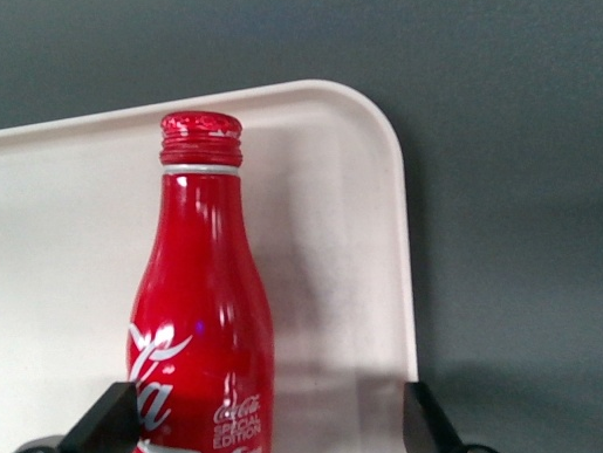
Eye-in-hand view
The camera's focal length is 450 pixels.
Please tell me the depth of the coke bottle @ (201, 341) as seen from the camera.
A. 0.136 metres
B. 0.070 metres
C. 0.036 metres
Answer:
A
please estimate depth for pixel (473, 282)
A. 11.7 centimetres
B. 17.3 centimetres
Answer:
B
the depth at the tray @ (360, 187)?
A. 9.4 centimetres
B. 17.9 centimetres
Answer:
B
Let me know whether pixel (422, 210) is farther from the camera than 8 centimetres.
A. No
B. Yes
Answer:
B
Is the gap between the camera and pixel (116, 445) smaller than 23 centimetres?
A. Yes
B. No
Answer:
A
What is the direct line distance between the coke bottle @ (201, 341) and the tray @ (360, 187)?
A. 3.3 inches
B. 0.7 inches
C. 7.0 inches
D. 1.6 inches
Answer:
A
